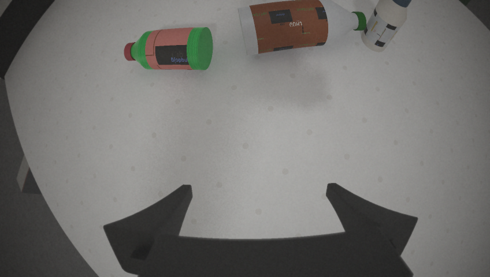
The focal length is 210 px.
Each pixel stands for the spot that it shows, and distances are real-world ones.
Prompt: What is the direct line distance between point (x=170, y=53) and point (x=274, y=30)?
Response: 13.5 cm

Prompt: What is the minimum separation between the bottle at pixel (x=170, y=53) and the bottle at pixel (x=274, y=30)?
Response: 4.4 cm

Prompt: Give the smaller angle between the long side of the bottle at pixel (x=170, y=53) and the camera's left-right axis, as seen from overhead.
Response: 9°

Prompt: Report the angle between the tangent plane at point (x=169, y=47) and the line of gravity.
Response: 59°

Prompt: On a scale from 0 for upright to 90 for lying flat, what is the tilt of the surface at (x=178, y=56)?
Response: 35°

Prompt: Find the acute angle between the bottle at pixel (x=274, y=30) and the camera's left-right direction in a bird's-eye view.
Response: 9°

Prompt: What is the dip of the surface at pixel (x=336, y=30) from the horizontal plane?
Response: 65°

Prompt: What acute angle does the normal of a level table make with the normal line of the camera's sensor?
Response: 14°

